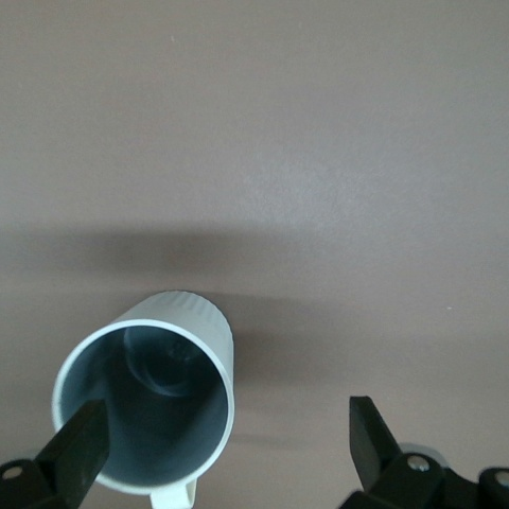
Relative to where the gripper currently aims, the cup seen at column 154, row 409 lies 5.3 cm to the left and 4.9 cm down.
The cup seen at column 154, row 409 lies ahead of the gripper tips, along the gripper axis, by 9.3 cm.
